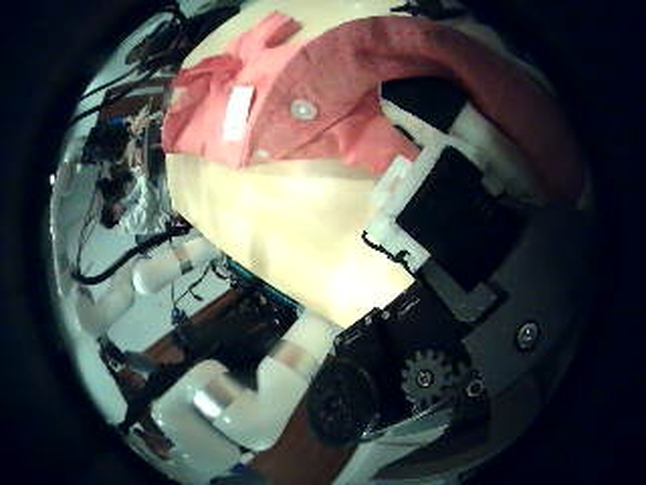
Input: Give me the depth of point (319, 180). Use millimeters. Roughly is fine.
Output: Estimated at 198 mm.
Input: Depth of point (295, 277) minus depth of point (350, 271) (millimeters)? Roughly is fine.
Output: Point (295, 277) sits 62 mm further back.
Input: How far would I have to move to get from point (328, 271) to point (305, 243) in a straight line (millimeters)? Roughly is fine.
Output: About 59 mm.
Input: What distance is point (305, 243) from the camera at (millimeters)? Roughly is fine.
Output: Depth: 247 mm.
Input: Give me the range from the camera to point (384, 281). Use millimeters. Roughly is fine.
Output: Around 205 mm.
Input: Give the depth of point (319, 283) relative to the camera. Use millimeters. Roughly is fine.
Output: Maybe 265 mm.
Input: For this image, is point (328, 271) less than 170 mm away from the camera?
Output: No.
Input: How far do you reckon point (384, 281) is from point (319, 180) (millimeters)? Roughly is fine.
Output: roughly 169 mm
